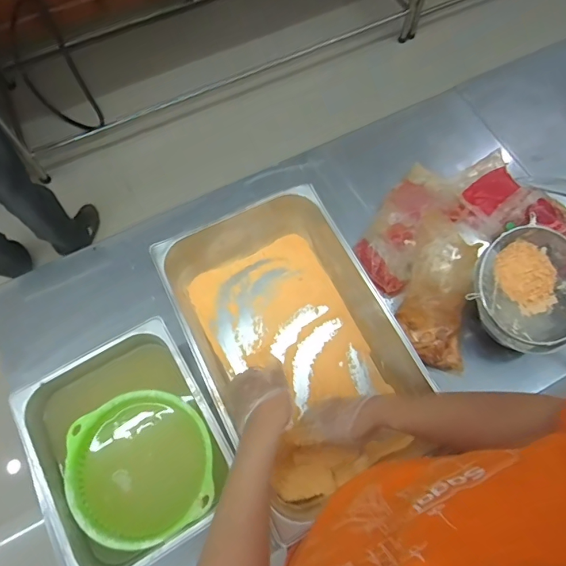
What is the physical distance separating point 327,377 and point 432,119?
2.243 feet

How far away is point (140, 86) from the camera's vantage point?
8.092 feet

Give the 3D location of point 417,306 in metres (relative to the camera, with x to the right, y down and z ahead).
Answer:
(0.259, 0.046, 0.849)

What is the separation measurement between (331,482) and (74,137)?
82.43 inches

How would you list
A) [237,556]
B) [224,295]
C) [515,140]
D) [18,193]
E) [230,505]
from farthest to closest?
[18,193] > [515,140] > [224,295] > [230,505] > [237,556]

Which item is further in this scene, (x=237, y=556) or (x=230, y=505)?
(x=230, y=505)

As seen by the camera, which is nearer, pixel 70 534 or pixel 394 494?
pixel 394 494

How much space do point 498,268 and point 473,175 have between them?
25.5 cm

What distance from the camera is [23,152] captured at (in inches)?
71.71

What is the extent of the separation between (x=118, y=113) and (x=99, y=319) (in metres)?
1.833

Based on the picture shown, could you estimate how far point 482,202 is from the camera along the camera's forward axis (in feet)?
3.041

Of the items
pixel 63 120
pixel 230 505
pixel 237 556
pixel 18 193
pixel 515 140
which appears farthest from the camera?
pixel 63 120

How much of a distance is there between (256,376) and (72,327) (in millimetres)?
430

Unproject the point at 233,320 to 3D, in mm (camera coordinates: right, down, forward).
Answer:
(-100, 74, 883)

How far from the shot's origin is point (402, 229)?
3.053 ft

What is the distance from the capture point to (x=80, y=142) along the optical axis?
209.3cm

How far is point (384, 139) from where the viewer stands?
1113mm

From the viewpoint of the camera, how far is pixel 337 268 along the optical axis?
0.840 m

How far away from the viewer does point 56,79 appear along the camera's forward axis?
6.568ft

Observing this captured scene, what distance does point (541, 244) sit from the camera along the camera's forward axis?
2.764ft

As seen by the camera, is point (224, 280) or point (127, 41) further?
point (127, 41)

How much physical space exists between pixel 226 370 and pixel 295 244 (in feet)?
0.991

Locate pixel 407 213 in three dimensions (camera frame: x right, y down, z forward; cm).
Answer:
(26.2, -14.7, 92.6)
